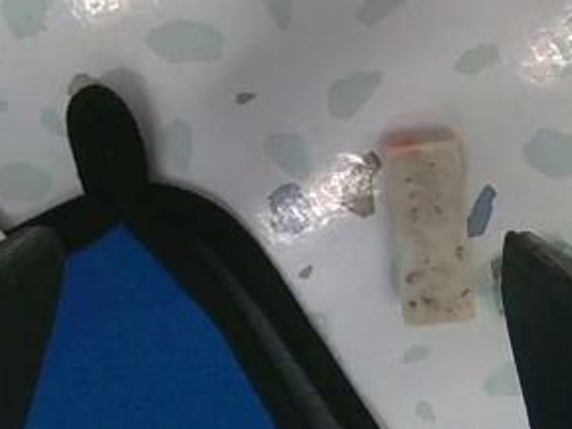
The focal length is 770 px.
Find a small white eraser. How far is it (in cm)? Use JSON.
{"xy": [424, 165], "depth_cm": 20.1}
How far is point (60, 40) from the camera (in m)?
0.209
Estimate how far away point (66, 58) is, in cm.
21.0
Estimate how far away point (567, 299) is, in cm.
10.9
